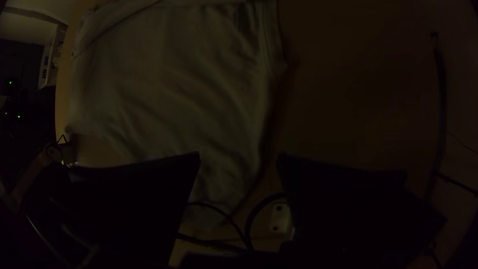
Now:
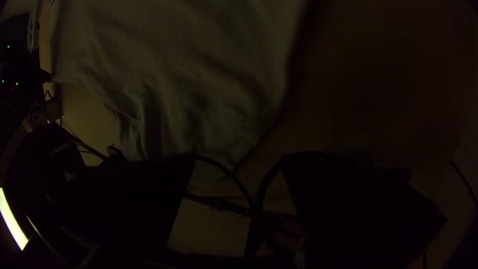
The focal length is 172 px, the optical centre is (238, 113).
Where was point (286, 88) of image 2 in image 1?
[260, 160]
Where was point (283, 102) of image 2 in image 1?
[259, 169]
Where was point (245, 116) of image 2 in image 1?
[235, 178]
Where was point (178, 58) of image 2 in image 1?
[191, 140]
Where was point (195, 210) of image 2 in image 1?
[199, 253]
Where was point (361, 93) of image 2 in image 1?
[313, 157]
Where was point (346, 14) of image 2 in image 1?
[297, 106]
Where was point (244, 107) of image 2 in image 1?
[234, 173]
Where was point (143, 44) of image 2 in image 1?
[166, 127]
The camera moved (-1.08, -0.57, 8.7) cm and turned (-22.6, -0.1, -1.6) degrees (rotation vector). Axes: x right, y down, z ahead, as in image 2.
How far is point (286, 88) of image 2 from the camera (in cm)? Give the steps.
Match in image 1: (260, 160)
Lens distortion: small
Without the rotation = (260, 160) rotated by (22.6, 0.1, 1.6) degrees = (259, 92)
Shift in x = 259 - 286 = -27 px
Pixels from centre = 259 - 238 = 21 px
Depth = (focal length × move right - pixels from centre × move ahead) / shift = (172 × (-1.08) - 21 × 8.7) / (-27) = (-185.76 - 182.7) / (-27) = -368.46 / (-27) = 13.6 cm
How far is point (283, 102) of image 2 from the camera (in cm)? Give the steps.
Match in image 1: (259, 169)
Lens distortion: small
Without the rotation = (259, 169) rotated by (22.6, 0.1, 1.6) degrees = (258, 100)
Shift in x = 258 - 283 = -25 px
Pixels from centre = 258 - 238 = 20 px
Depth = (focal length × move right - pixels from centre × move ahead) / shift = (172 × (-1.08) - 20 × 8.7) / (-25) = (-185.76 - 174) / (-25) = -359.76 / (-25) = 14.4 cm
